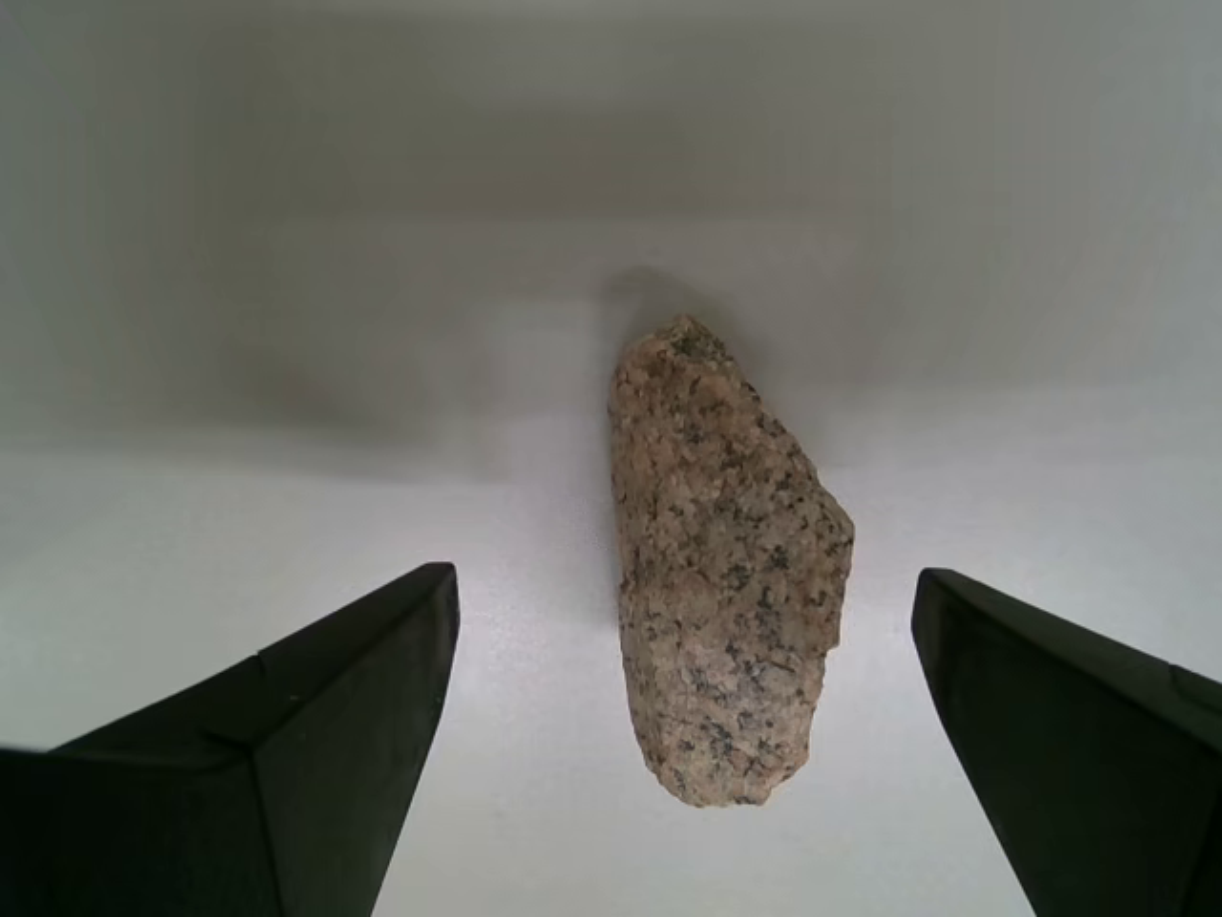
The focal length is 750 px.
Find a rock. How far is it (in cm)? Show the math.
Pixel: (726, 566)
Opposite edges: (722, 340), (749, 804)
Size in the image = sqrt((749 - 722)**2 + (804 - 340)**2) = 465 px
Physical size ~ 7.0 cm
Distance = focal length * physical size / size in the image = 750 * 7.0 / 465 = 11.3 cm
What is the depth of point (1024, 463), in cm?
14.0
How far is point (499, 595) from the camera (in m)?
0.141
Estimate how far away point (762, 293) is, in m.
0.127
